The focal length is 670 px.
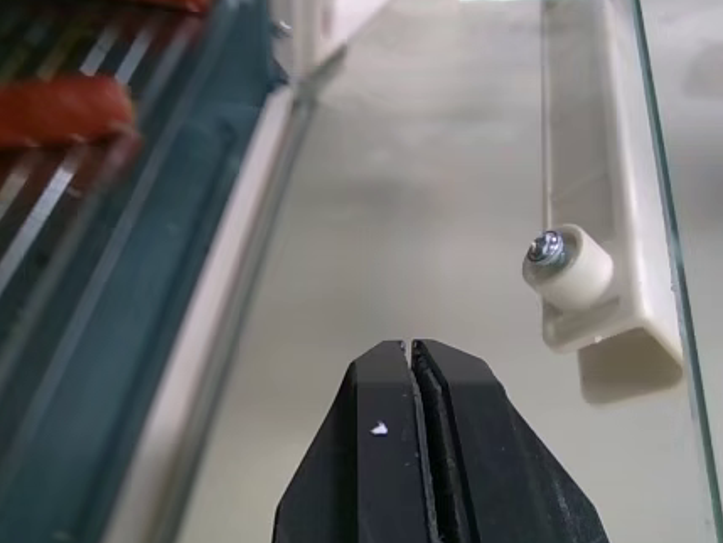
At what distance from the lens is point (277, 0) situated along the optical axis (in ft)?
0.905

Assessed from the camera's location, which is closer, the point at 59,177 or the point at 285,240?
the point at 59,177

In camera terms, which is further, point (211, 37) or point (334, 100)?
point (334, 100)

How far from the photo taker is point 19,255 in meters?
0.189

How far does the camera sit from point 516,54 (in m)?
0.368

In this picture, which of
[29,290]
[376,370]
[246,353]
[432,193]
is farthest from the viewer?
[432,193]

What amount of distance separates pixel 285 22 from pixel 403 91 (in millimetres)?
80

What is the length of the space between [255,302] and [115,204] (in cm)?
6.8

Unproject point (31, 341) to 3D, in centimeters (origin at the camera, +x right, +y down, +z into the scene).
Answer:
(-8.8, 1.9, 17.4)

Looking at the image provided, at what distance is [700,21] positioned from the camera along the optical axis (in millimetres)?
403

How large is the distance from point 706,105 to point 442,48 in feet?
0.461

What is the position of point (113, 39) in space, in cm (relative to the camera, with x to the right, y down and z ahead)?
(-8.9, -8.3, 24.0)

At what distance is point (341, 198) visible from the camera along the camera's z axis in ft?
0.967

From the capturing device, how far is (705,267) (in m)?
0.282

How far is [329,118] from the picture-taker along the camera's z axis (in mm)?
325

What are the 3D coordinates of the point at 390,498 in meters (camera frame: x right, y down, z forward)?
(0.003, 0.022, 0.064)

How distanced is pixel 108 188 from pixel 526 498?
0.580 ft

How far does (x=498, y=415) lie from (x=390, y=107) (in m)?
0.278

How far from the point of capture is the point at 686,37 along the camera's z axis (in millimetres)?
392

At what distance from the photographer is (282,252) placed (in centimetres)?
27.2

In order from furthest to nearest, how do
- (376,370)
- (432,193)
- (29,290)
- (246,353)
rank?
(432,193), (246,353), (29,290), (376,370)

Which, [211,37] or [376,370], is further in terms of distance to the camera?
[211,37]
